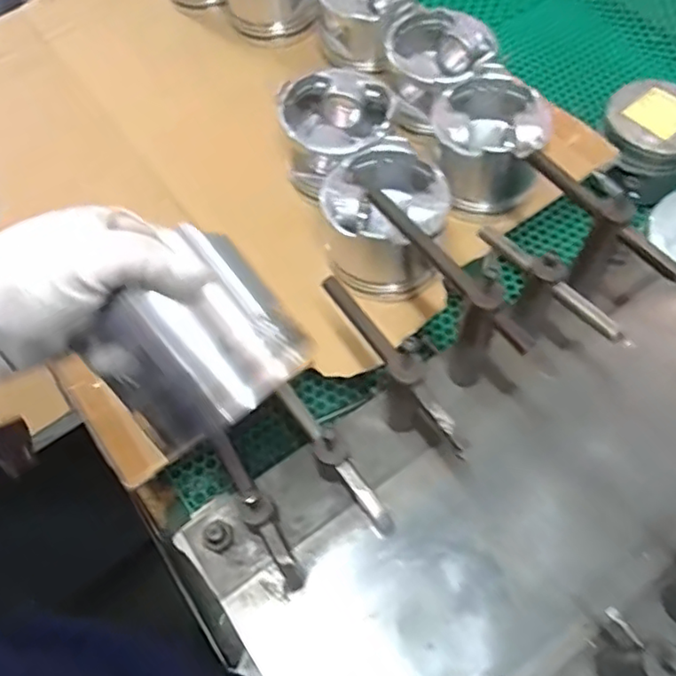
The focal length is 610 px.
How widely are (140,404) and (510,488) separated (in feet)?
0.829

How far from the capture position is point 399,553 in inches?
15.47

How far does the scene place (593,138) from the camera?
603mm

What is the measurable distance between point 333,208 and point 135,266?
9.68 inches

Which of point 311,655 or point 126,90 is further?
point 126,90

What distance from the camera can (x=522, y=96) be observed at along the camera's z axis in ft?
1.803

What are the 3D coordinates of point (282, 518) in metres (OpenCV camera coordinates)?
(-0.038, 0.123, 0.414)

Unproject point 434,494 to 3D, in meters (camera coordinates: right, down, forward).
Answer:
(0.065, 0.106, 0.411)

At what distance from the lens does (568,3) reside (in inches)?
34.87

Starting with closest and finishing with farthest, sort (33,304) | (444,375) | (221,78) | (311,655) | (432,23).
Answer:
(33,304)
(311,655)
(444,375)
(432,23)
(221,78)

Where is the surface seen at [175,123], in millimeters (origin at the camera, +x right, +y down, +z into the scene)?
(-200, -263, 745)

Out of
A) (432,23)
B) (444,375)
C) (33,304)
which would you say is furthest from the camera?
(432,23)

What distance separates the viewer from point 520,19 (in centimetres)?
88.6

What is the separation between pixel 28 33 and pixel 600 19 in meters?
0.770

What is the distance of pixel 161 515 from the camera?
21.96 inches

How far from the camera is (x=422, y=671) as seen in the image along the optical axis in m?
0.359

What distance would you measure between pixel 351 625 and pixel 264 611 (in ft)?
0.182

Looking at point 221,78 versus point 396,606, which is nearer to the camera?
point 396,606

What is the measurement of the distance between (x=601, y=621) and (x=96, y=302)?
0.342 meters

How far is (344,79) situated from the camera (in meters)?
0.555

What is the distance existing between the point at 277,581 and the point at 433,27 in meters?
0.526

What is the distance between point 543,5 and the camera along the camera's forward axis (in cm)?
87.8

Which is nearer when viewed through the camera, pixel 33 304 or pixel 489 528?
pixel 33 304
